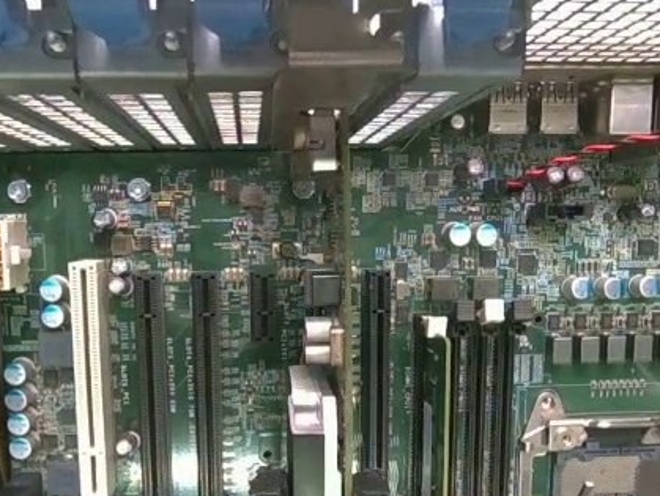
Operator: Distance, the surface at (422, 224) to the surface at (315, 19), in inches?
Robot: 5.0 inches.
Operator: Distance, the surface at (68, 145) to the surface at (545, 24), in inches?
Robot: 5.8 inches.
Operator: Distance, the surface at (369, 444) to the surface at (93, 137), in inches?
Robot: 5.7 inches.
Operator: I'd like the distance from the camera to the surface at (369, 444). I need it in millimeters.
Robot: 230 millimeters.
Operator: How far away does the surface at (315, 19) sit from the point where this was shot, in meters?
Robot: 0.116 meters.
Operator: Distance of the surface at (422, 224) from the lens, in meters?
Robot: 0.233 meters.
